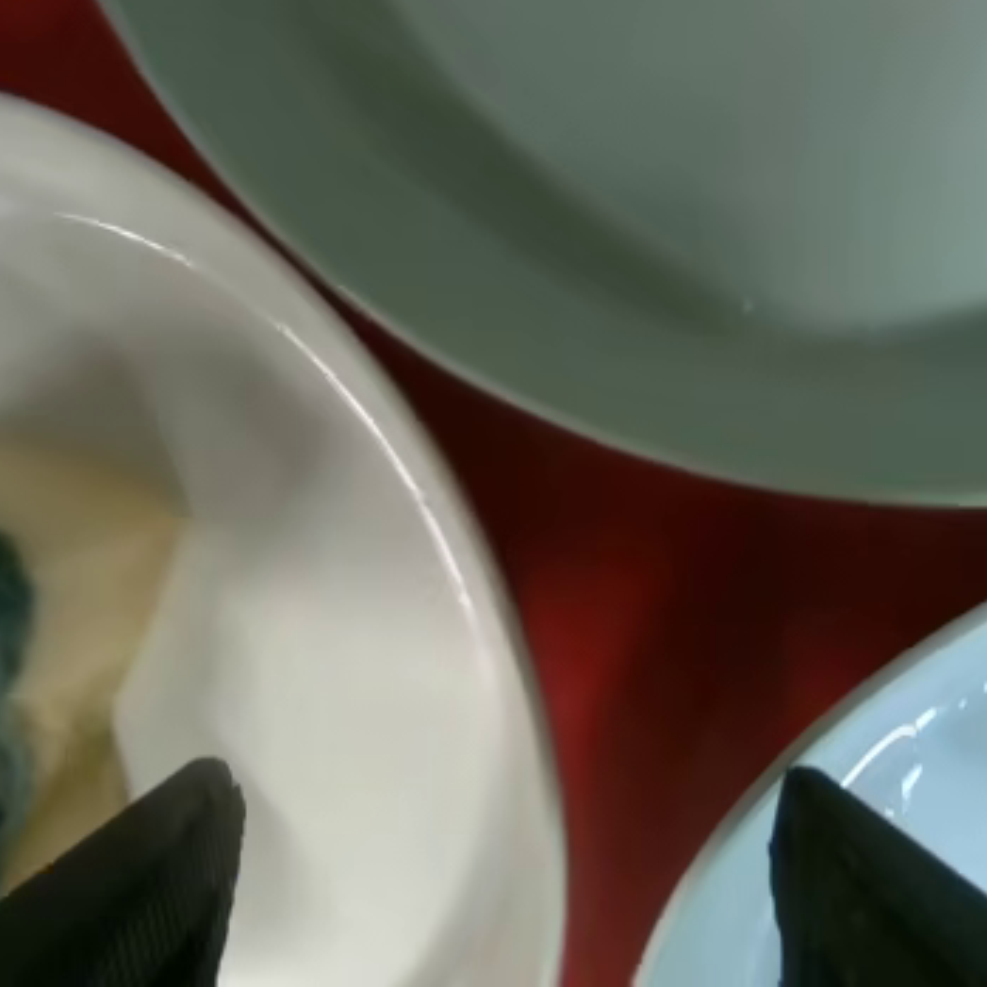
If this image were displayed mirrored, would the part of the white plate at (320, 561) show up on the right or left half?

Right

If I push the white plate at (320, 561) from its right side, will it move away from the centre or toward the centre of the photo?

Away from the centre

